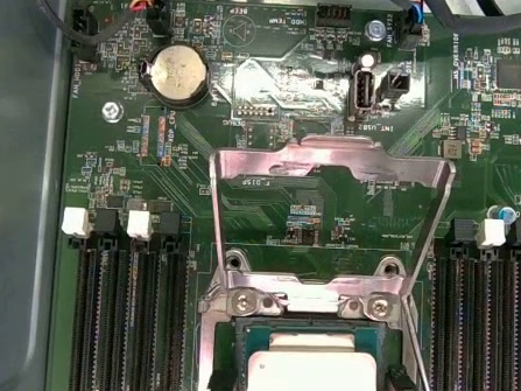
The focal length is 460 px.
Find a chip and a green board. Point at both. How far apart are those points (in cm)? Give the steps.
Chip: pixel (509, 69), depth ≈ 17.2 cm
Green board: pixel (478, 104), depth ≈ 17.1 cm
Difference in the image plane ≈ 1.8 cm
Depth difference = 17.2 - 17.1 = 0.1 cm
Straight-line distance = sqrt(difference in the image plane^2 + depth difference^2) = sqrt(1.8^2 + 0.1^2) = 1.8 cm
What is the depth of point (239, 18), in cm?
17.1
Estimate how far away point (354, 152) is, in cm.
16.7
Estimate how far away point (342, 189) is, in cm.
16.7
